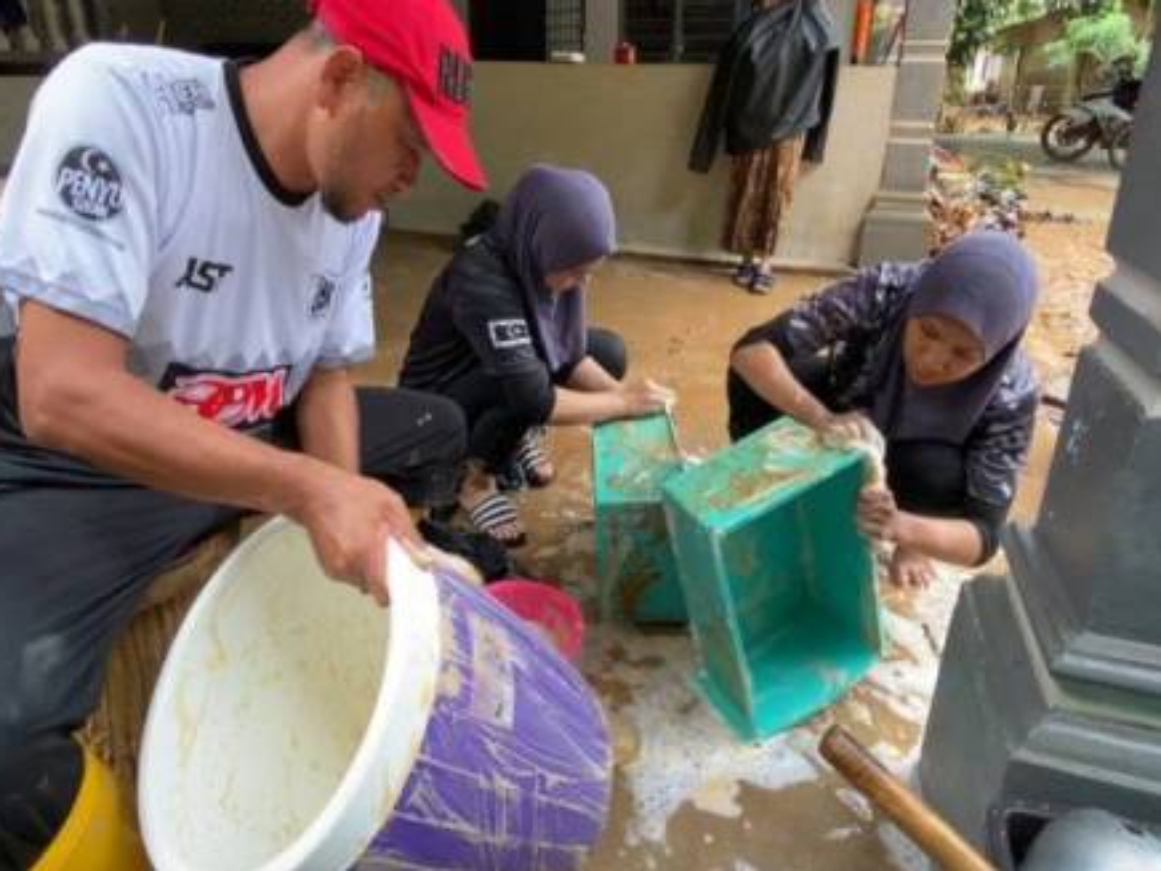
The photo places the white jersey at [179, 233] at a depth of 992 millimeters.
